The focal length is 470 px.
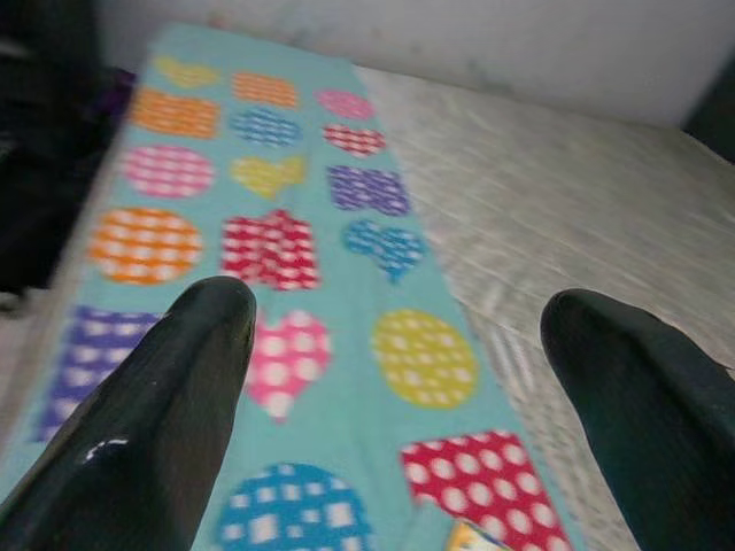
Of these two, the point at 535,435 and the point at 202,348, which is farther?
the point at 535,435

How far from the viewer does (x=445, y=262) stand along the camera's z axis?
0.68 m

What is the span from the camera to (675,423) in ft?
0.21

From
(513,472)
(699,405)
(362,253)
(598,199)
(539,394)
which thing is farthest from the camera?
(598,199)

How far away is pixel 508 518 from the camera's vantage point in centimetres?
41.1

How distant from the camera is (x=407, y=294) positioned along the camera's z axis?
594 mm

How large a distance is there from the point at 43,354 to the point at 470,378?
415mm

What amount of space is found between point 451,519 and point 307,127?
697 mm

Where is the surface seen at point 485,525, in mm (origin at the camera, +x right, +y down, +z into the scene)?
(99, 215, 401)

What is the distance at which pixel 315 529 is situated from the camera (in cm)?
36.2

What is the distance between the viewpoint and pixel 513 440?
474mm

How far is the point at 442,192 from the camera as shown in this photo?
2.730 ft

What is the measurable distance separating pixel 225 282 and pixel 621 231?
96.7cm

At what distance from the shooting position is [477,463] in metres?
0.44

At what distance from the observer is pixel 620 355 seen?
0.08 m

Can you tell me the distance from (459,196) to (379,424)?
50.8cm

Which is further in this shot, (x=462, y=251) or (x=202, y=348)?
(x=462, y=251)

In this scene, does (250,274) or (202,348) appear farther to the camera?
(250,274)

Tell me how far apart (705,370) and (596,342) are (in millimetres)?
19

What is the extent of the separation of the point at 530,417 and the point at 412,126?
70.2cm

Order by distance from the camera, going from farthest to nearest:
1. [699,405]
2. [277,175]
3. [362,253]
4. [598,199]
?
[598,199]
[277,175]
[362,253]
[699,405]

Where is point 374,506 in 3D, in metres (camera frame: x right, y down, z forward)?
(0.004, 0.191, 0.386)

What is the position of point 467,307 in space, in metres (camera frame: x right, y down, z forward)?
(0.128, 0.041, 0.616)
